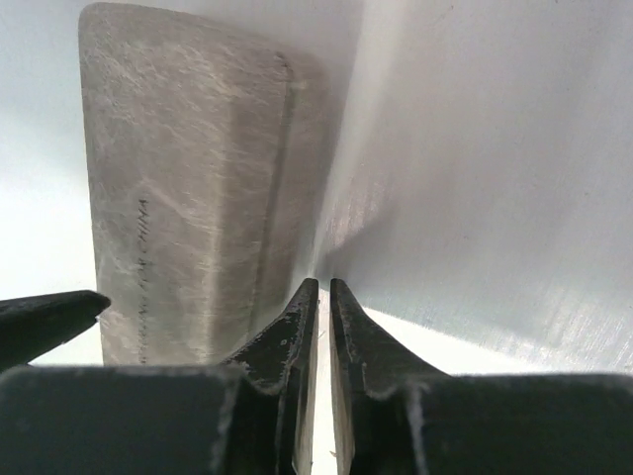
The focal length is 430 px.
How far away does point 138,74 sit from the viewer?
10.8 cm

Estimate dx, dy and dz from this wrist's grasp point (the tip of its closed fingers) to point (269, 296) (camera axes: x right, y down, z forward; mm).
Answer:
(-17, 2, -13)

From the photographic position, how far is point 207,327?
128mm

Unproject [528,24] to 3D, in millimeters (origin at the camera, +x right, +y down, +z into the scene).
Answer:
(49, -49, 96)

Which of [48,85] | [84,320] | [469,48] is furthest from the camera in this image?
[48,85]

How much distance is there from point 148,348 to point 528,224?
128mm

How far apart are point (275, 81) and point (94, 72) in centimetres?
5.5

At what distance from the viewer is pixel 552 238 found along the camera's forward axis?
111mm

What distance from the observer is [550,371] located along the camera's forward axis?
12.5cm

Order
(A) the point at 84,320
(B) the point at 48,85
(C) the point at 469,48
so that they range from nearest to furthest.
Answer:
(C) the point at 469,48 < (A) the point at 84,320 < (B) the point at 48,85

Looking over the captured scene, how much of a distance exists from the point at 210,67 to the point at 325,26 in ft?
0.13

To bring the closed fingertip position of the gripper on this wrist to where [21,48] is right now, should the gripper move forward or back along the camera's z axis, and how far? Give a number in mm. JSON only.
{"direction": "forward", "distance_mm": 29}

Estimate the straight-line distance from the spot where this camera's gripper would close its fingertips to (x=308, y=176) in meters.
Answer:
0.04

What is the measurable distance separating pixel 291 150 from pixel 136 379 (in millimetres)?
86

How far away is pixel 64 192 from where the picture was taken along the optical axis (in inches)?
7.99

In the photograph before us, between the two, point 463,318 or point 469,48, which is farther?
point 463,318

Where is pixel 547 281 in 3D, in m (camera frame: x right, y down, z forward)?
(0.064, 0.012, 0.116)

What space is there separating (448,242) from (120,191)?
9.9 cm

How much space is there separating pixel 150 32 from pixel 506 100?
89mm

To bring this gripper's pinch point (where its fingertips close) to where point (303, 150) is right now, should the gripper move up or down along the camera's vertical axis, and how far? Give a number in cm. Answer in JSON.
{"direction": "up", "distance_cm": 4.1}

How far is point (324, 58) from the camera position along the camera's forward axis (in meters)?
0.12

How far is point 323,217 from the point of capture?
142 millimetres

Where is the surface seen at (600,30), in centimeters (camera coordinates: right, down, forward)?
(6.2, -4.5, 9.1)

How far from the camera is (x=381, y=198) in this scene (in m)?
0.13

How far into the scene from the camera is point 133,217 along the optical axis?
0.13m

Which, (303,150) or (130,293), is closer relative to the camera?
(303,150)

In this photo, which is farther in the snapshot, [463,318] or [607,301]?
[463,318]
